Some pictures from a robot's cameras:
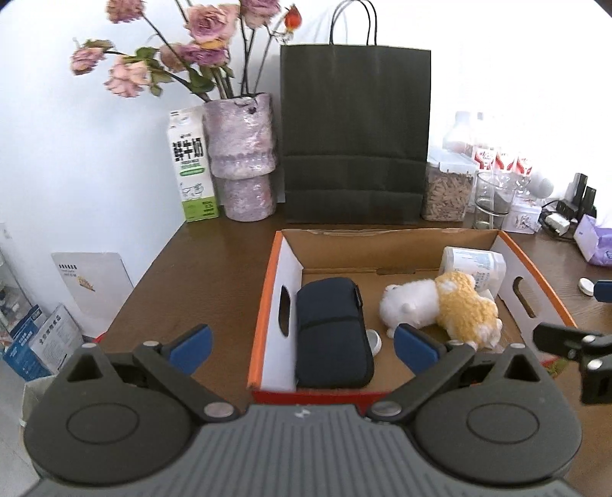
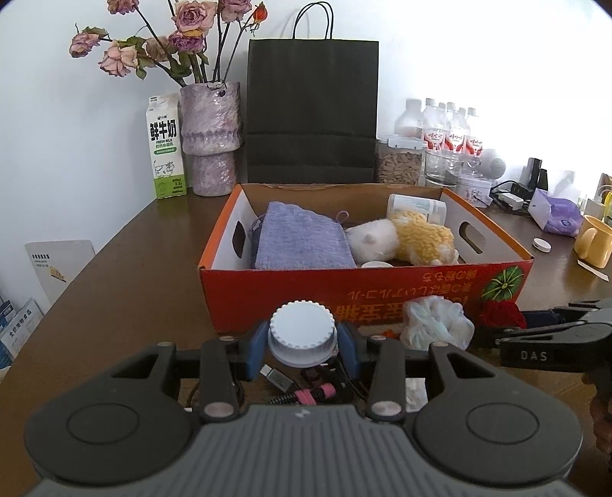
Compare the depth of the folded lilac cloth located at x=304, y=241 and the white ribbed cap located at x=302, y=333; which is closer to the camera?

The white ribbed cap

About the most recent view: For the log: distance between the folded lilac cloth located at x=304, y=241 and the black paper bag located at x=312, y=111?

Roughly 33cm

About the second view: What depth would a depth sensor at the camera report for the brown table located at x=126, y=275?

Roughly 33cm

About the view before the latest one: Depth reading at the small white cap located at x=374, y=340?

Roughly 28cm

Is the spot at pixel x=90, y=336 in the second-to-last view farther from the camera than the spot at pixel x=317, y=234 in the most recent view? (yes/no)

Yes

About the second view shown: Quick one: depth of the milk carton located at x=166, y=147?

Roughly 53cm

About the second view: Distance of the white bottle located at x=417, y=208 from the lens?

Roughly 36cm

